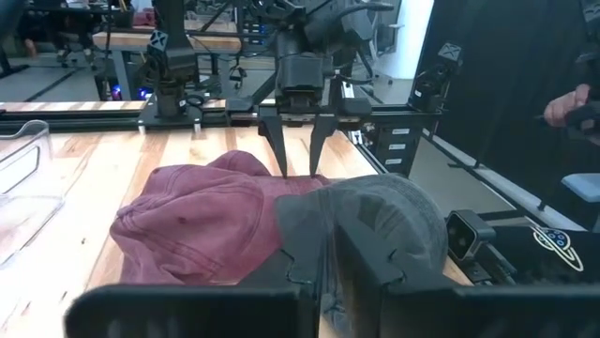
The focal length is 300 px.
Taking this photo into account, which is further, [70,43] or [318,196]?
[70,43]

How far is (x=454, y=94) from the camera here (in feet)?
8.121

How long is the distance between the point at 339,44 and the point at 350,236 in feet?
1.066

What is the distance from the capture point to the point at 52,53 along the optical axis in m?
3.570

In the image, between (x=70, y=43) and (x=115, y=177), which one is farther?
(x=70, y=43)

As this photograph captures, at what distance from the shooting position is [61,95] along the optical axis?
9.470ft

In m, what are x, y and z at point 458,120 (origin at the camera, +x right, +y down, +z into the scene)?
(1.280, -0.418, 2.463)

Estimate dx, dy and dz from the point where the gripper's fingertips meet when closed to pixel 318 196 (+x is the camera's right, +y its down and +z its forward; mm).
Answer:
(7, 7, 210)

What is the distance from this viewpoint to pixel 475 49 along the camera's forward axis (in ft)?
7.286

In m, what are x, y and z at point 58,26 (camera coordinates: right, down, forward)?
(-2.732, -1.628, 3.371)

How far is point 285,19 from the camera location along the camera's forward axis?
37.1cm

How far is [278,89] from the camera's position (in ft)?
1.213

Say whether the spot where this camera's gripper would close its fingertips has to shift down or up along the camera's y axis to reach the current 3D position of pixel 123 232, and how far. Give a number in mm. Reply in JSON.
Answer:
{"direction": "down", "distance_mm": 40}

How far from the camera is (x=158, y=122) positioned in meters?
0.607

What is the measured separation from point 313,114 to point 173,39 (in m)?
0.347

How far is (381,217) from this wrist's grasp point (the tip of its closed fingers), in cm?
19.5

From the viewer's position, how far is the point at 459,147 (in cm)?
249.4

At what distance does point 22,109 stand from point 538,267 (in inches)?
48.04

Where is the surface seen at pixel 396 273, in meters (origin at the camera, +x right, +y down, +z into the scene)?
(0.019, 0.021, 0.062)

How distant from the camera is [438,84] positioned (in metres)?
0.718

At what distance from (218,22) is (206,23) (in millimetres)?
154

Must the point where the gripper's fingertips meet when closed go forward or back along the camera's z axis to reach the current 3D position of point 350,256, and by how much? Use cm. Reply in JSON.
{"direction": "back", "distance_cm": 2.7}

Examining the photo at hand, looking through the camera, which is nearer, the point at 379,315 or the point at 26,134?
the point at 379,315

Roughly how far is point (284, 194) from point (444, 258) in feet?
0.618

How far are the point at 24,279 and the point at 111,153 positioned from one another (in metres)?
0.276

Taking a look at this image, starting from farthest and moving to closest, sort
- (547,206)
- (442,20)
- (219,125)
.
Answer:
(442,20), (547,206), (219,125)

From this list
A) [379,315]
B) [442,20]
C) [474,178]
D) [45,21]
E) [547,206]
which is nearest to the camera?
[379,315]
